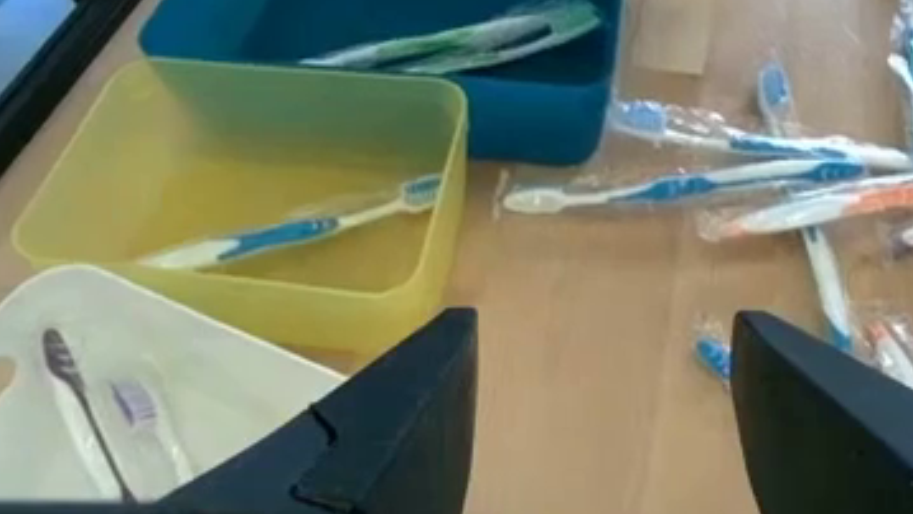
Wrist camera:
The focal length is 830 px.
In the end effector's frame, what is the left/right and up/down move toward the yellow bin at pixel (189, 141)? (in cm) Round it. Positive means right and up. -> (-20, -7)
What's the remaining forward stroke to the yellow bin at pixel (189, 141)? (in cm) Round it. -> 34
